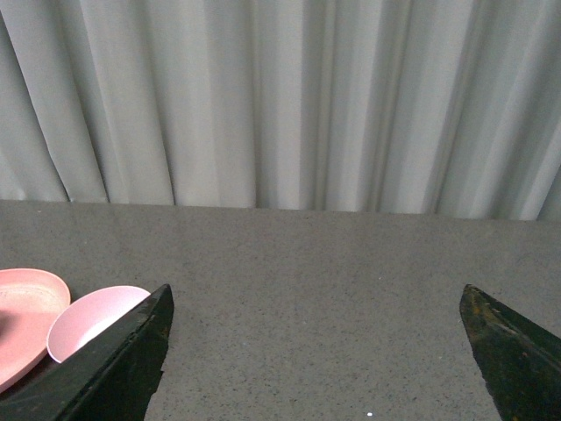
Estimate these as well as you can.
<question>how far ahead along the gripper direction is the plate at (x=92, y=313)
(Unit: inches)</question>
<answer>10 inches or so.</answer>
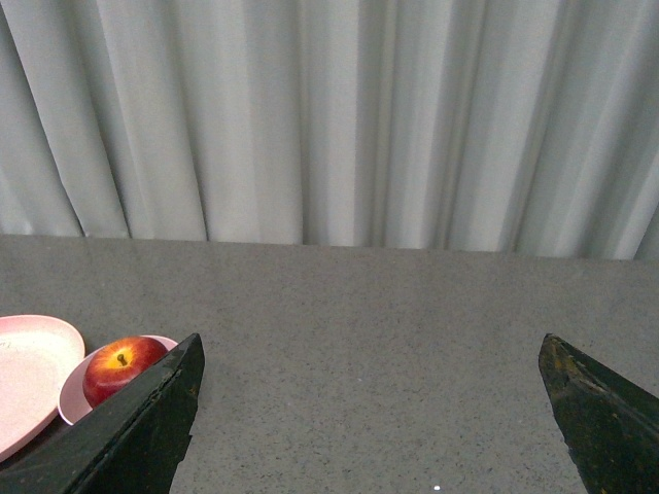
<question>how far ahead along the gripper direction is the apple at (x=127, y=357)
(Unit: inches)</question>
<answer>8 inches or so.</answer>
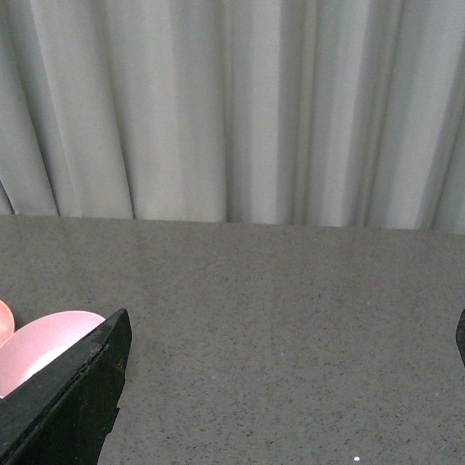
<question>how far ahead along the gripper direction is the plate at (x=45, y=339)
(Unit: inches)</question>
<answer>10 inches or so.</answer>
